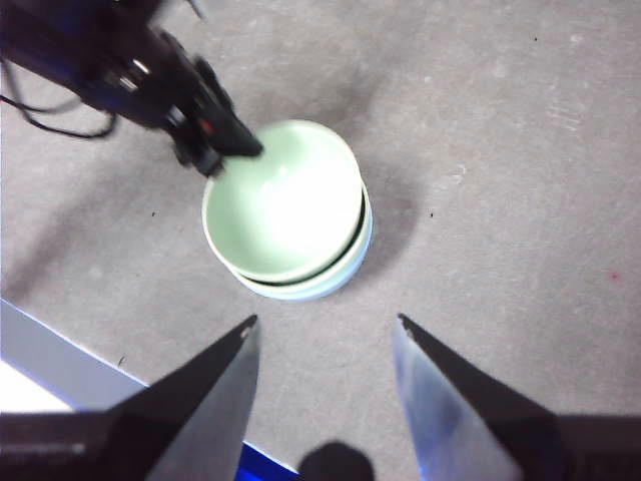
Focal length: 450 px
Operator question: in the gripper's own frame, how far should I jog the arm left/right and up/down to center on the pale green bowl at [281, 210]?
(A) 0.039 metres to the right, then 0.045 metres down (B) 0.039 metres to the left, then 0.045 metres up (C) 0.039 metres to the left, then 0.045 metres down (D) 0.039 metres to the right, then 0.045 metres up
C

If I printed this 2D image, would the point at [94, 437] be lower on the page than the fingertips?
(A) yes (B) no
A

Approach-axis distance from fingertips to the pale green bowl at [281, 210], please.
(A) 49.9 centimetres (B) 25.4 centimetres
B

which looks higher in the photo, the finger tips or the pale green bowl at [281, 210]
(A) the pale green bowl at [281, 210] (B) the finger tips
A

